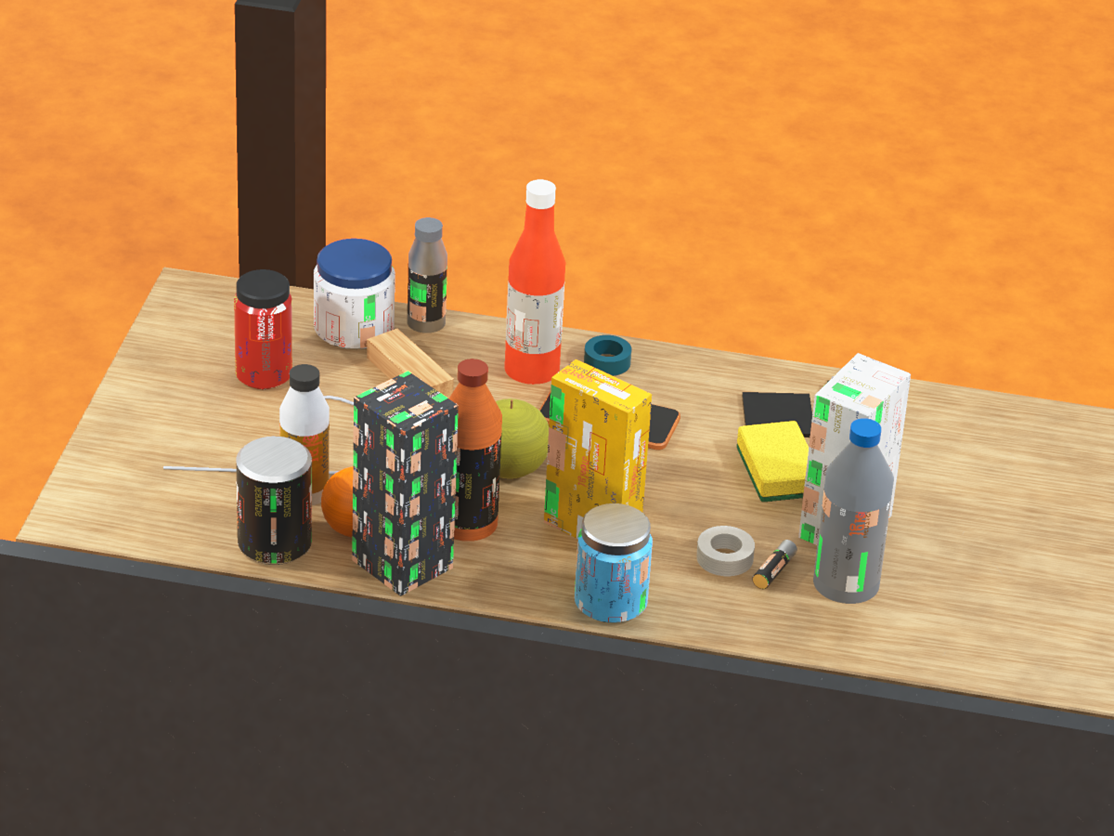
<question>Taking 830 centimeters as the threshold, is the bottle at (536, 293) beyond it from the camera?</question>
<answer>no</answer>
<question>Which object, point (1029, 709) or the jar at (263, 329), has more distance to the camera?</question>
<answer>the jar at (263, 329)</answer>
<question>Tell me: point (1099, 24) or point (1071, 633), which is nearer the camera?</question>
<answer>point (1071, 633)</answer>
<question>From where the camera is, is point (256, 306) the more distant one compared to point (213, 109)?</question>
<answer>no</answer>
